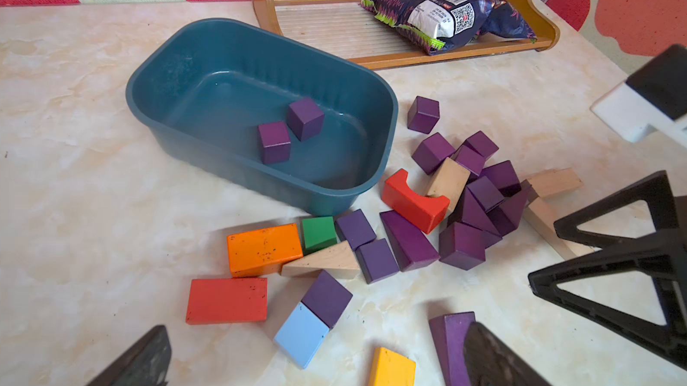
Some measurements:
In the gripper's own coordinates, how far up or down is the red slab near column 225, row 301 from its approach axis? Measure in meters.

0.097 m down

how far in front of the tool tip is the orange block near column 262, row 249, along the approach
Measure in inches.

4.8 in

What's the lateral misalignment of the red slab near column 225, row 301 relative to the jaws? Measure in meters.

0.069 m left

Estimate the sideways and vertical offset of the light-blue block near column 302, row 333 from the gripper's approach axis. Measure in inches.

0.3 in left, 4.0 in down

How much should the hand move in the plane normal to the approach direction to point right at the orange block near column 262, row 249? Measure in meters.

0.042 m left, 0.070 m down

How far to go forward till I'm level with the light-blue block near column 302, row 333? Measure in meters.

0.075 m

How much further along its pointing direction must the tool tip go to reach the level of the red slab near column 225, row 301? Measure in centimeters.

9.6 cm

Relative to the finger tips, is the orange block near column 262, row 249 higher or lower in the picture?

higher

